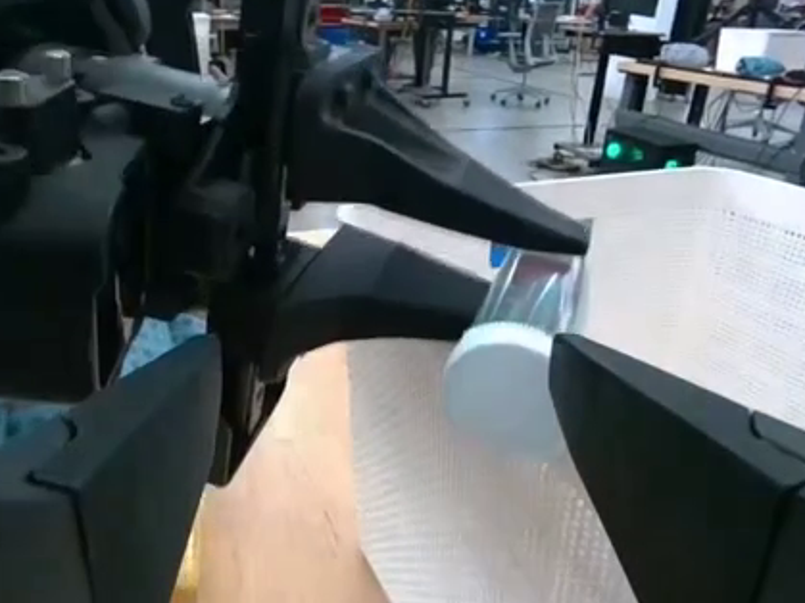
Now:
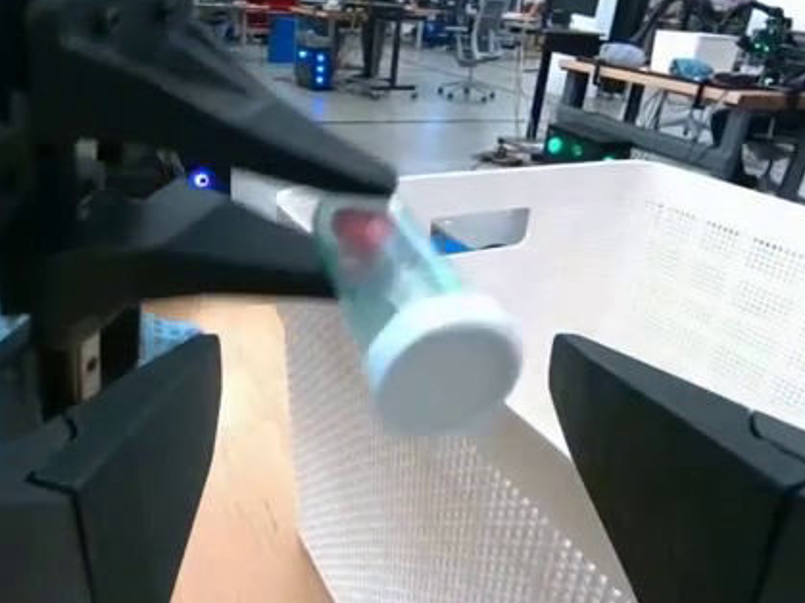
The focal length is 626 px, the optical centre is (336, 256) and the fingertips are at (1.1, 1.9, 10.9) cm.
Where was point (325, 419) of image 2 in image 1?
[388, 433]
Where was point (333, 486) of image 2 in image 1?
[396, 499]
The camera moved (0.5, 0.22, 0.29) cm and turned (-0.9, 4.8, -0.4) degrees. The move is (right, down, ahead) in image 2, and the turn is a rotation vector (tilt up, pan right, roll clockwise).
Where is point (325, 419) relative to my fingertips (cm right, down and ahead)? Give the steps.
Same point in image 1: (388, 433)
Lens distortion: small
Corrected for the turn = (388, 433) rotated by (0.9, -4.8, 0.4) degrees = (334, 422)
Shift in x = 334 - 325 = 9 px, too small to triangulate
Estimated depth ≈ 30.2 cm
Right of the camera = (x - centre x) * depth / focal length = (325 - 336) * 30.2 / 626 = -0.5 cm
Down from the camera = (y - centre y) * depth / focal length = (419 - 256) * 30.2 / 626 = 7.9 cm
From the fingertips = (right, down, depth) - fingertips = (-0.5, 7.9, 30.2) - (1.1, 1.9, 10.9) = (-1.6, 6.0, 19.3) cm
If I closed now, would that point be between the fingertips? no
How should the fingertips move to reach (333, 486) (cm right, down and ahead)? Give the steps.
Same point in image 1: (396, 499)
Lens distortion: small
Corrected for the turn = (396, 499) rotated by (0.9, -4.8, 0.4) degrees = (342, 487)
Shift in x = 342 - 333 = 9 px, too small to triangulate
Estimated depth ≈ 31.4 cm
Right of the camera = (x - centre x) * depth / focal length = (333 - 336) * 31.4 / 626 = -0.2 cm
Down from the camera = (y - centre y) * depth / focal length = (486 - 256) * 31.4 / 626 = 11.5 cm
From the fingertips = (right, down, depth) - fingertips = (-0.2, 11.5, 31.4) - (1.1, 1.9, 10.9) = (-1.3, 9.6, 20.5) cm
If I closed now, would that point be between the fingertips? no
